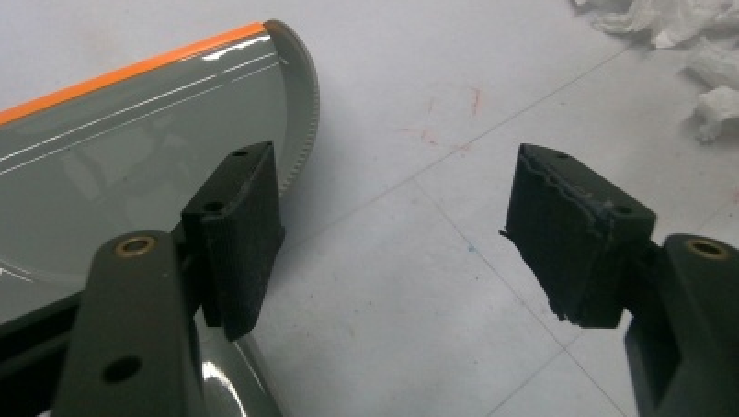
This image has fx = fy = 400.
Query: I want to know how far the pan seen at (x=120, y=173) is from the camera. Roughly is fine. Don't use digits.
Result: Eighteen centimetres
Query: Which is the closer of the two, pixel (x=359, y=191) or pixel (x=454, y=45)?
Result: Pixel (x=359, y=191)
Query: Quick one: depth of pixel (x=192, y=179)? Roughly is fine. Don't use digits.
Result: Eighteen centimetres
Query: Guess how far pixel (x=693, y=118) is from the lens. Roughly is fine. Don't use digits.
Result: Twenty centimetres
